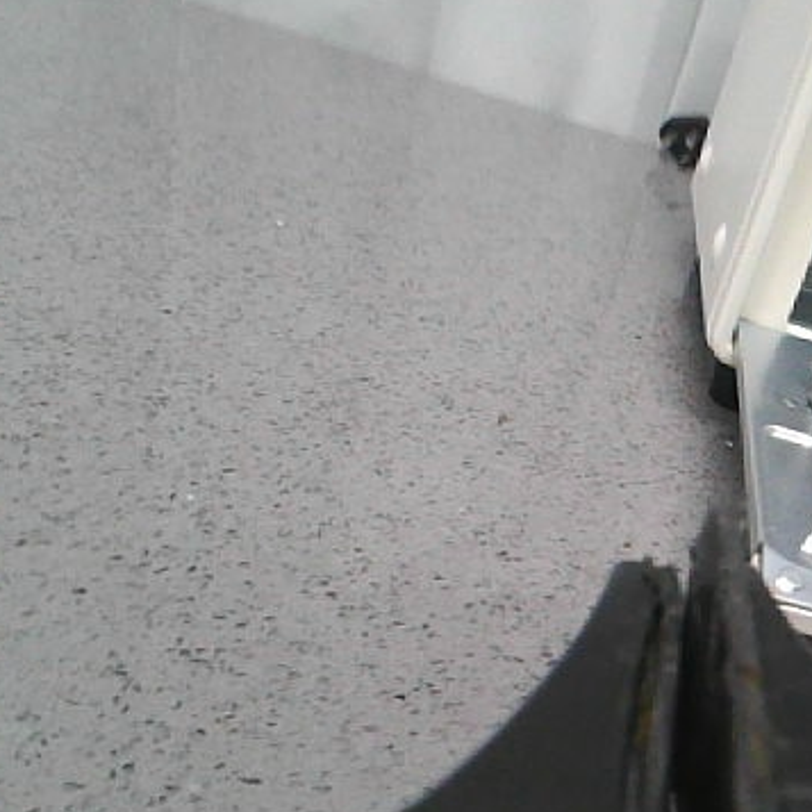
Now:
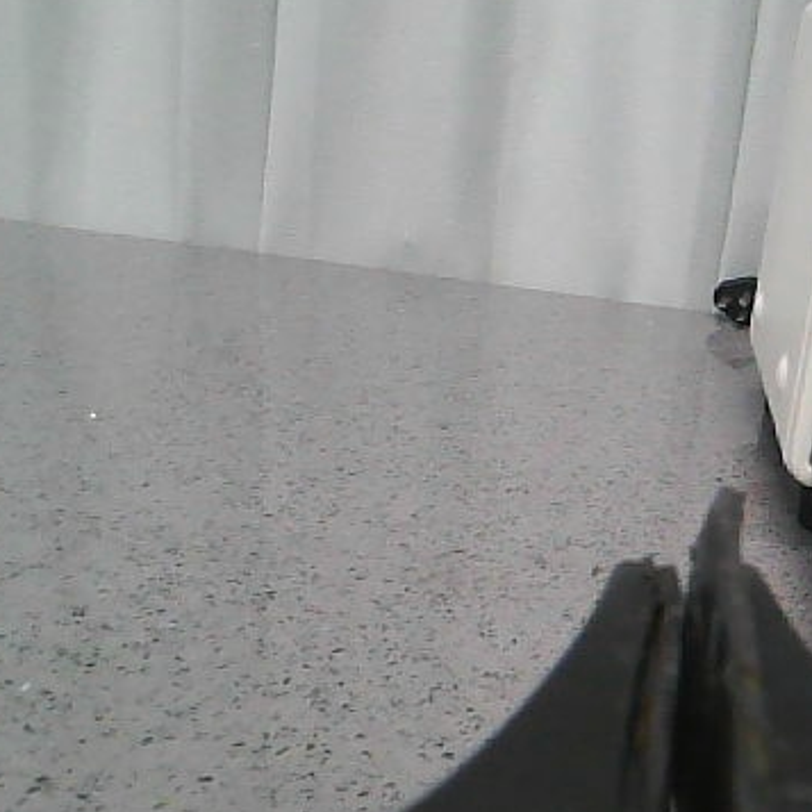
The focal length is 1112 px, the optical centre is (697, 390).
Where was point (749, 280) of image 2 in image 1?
[699, 121]
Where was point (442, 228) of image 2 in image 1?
[383, 7]
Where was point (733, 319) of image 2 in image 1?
[677, 159]
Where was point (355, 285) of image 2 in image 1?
[283, 55]
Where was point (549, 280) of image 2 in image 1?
[491, 84]
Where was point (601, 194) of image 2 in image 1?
[558, 0]
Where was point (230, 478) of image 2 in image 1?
[129, 262]
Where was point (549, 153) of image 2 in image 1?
out of view
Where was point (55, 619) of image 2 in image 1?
out of view
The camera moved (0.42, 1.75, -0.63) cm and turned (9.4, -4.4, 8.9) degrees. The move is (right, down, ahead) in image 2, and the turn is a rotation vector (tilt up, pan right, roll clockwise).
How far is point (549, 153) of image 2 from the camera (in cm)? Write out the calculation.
Match in image 1: out of view, so can't triangulate
Estimated depth ≈ 75.3 cm
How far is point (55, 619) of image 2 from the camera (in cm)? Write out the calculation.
Match in image 1: out of view, so can't triangulate
Estimated depth ≈ 30.5 cm
